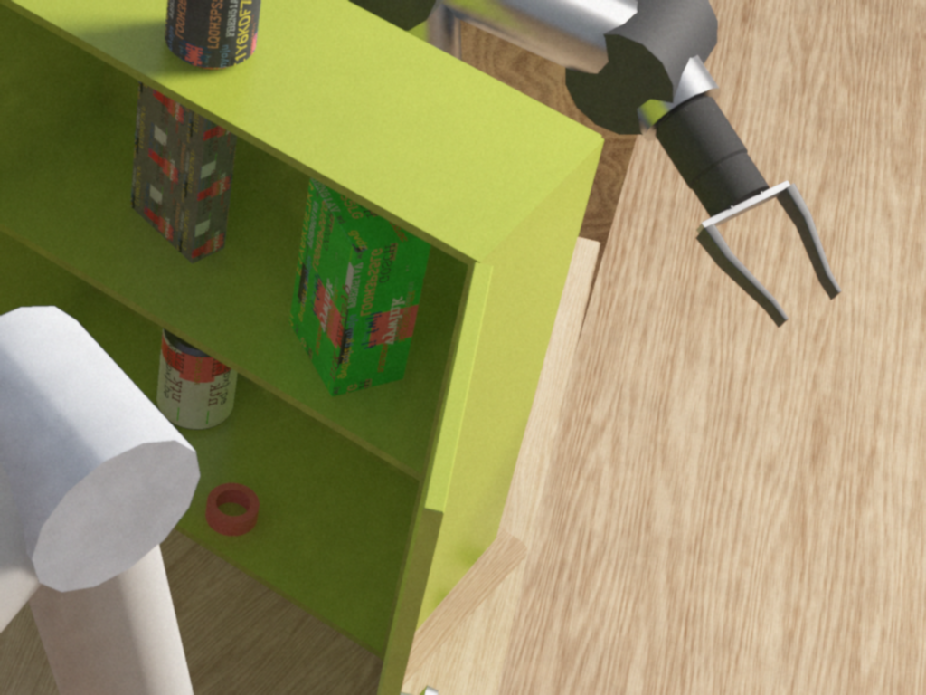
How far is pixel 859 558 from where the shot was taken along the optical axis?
322.8 cm

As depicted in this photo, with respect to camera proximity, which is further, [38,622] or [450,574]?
[450,574]

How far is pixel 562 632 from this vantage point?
9.983 ft

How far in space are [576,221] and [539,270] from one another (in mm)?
56

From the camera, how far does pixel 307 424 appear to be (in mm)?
2112

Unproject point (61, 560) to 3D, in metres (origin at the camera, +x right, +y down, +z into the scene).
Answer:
(-0.209, 0.111, 1.122)

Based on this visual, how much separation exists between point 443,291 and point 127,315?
0.418 meters

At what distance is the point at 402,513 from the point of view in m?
2.053

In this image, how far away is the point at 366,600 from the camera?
6.478ft

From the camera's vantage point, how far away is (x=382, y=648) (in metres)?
1.930

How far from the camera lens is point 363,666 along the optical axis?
1.934 meters

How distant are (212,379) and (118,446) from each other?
93.7cm

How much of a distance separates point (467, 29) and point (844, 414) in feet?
4.424

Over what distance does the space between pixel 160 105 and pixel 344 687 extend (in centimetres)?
53.5

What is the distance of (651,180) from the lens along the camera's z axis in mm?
3760

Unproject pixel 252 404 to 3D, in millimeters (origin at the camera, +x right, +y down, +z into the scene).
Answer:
(-206, 55, 2119)

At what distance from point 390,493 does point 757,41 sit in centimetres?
224.0

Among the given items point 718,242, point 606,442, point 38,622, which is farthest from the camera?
point 606,442

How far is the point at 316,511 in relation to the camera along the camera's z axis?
2038mm

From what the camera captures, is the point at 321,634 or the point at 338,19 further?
the point at 321,634

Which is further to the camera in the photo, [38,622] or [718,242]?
[718,242]

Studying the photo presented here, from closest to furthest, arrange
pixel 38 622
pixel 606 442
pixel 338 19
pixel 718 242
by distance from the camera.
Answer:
pixel 38 622 → pixel 338 19 → pixel 718 242 → pixel 606 442

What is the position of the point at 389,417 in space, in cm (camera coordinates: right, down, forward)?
(-6.1, 5.8, 180.0)
